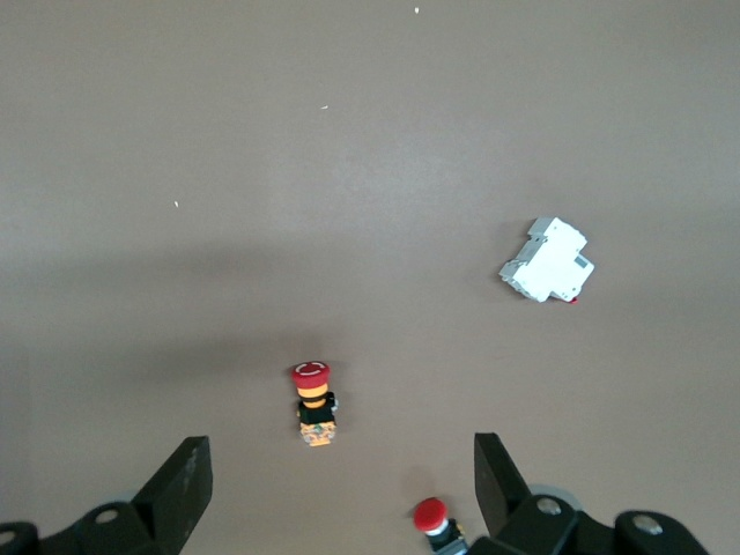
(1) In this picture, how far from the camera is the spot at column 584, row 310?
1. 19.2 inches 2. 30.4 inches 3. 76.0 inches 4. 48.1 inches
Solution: 1. 19.2 inches
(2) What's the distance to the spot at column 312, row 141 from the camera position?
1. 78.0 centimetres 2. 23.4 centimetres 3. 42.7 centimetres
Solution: 3. 42.7 centimetres
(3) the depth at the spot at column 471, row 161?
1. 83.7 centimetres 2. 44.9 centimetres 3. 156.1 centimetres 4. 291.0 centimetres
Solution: 2. 44.9 centimetres
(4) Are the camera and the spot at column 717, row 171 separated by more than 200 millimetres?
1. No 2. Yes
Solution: 2. Yes
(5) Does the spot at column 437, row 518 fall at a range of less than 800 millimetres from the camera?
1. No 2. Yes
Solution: 2. Yes
